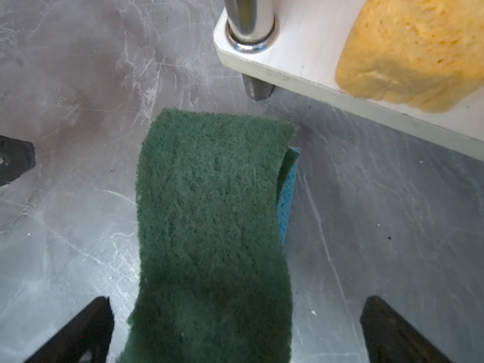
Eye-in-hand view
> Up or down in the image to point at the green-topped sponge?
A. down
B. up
B
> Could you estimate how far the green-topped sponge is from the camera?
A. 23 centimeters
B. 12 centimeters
B
